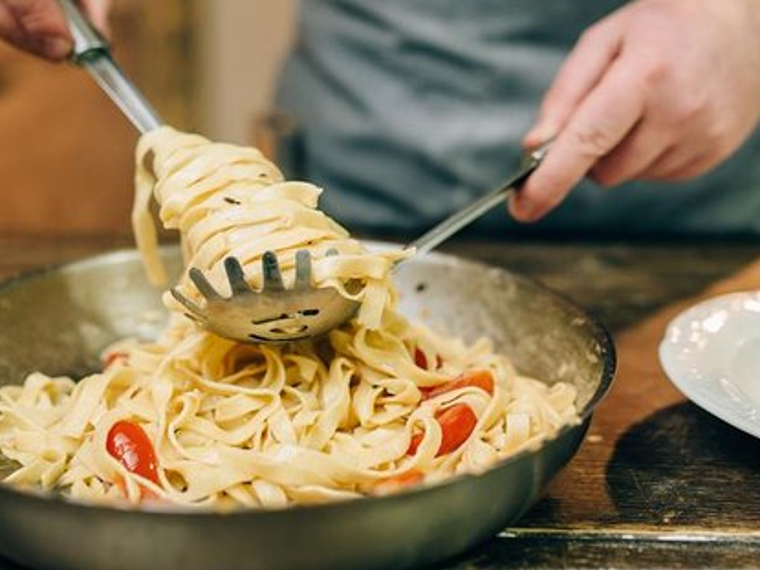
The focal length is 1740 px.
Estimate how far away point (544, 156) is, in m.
0.769
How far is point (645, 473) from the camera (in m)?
0.682
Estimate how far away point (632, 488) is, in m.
0.669
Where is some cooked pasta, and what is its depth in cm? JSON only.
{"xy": [264, 393], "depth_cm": 71.0}
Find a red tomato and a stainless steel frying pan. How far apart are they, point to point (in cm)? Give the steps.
Red tomato: pixel (451, 429), depth ~ 68.9 cm
Stainless steel frying pan: pixel (191, 537), depth ~ 55.4 cm
Offset across the image ~ 8.9 cm
Depth offset = 68.9 - 55.4 = 13.5 cm
Straight-line distance = sqrt(offset across the image**2 + depth offset**2) = sqrt(8.9**2 + 13.5**2) = 16.2 cm
